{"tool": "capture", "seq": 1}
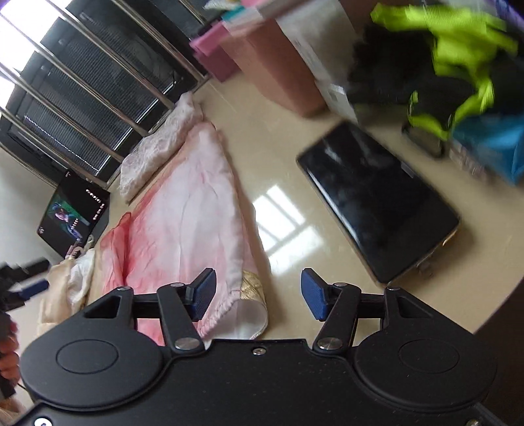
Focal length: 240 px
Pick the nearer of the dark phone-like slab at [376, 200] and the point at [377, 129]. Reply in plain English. Pretty sure it's the dark phone-like slab at [376, 200].
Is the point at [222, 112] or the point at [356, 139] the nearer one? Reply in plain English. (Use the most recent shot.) The point at [356, 139] is closer to the camera.
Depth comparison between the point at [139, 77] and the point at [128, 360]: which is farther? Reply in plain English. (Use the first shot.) The point at [139, 77] is the more distant one.
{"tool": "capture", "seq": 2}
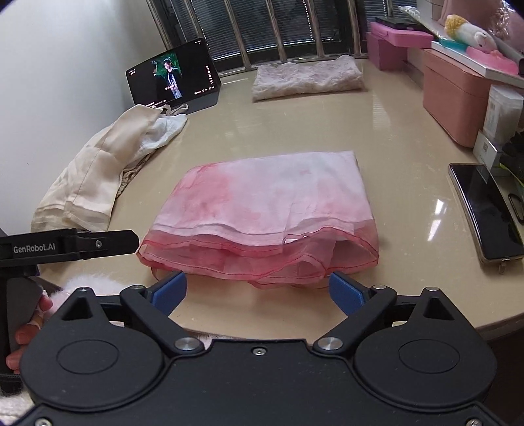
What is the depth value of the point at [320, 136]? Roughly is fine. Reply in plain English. About 15 in.
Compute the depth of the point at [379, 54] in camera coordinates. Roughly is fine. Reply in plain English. Close to 20 in.
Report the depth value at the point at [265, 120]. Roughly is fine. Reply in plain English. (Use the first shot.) Looks like 13 in.
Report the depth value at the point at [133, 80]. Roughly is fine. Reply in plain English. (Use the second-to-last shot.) Estimated at 26 in.
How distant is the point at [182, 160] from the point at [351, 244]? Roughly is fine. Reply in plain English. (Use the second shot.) Just about 14 in.
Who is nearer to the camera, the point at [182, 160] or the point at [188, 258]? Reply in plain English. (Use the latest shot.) The point at [188, 258] sits closer.
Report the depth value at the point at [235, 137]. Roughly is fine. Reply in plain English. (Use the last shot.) Somewhere near 18 in.
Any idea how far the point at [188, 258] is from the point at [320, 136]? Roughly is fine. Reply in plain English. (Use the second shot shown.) Straight line: 11 in.
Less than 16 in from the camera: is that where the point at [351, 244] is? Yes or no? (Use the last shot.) yes
